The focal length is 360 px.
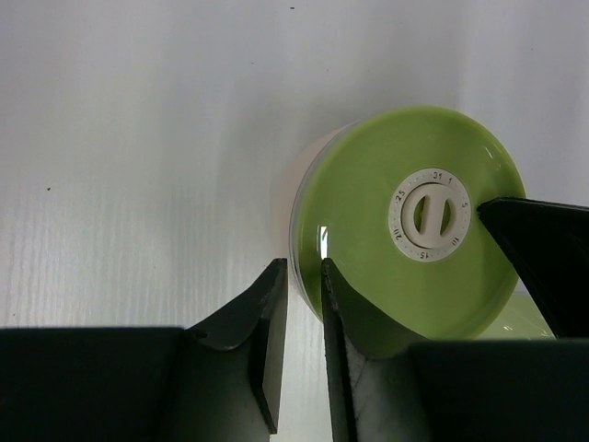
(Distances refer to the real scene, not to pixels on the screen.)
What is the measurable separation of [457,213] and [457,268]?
2.6 centimetres

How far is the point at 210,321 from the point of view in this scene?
86 millimetres

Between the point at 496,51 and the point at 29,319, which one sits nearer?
the point at 29,319

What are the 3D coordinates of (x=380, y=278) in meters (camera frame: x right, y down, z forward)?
(0.035, 0.025, 0.157)

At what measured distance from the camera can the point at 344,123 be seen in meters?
0.22

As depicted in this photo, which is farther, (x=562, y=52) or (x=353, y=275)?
(x=562, y=52)

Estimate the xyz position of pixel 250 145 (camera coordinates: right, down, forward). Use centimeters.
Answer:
(-2.8, -4.3, 20.4)

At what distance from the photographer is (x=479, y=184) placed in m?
0.16

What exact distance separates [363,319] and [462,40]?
0.22 m

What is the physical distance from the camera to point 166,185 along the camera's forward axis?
0.20 meters

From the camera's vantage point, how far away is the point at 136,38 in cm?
18.4

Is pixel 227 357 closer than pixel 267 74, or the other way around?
pixel 227 357

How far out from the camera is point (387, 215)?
0.15 meters

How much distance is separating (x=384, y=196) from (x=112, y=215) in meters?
0.14

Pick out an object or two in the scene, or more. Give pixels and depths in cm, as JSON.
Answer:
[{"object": "lid", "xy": [368, 184], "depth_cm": 15.1}]

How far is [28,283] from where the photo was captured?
183 mm

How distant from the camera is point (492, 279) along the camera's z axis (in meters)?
0.17

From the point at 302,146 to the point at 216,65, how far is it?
0.06m
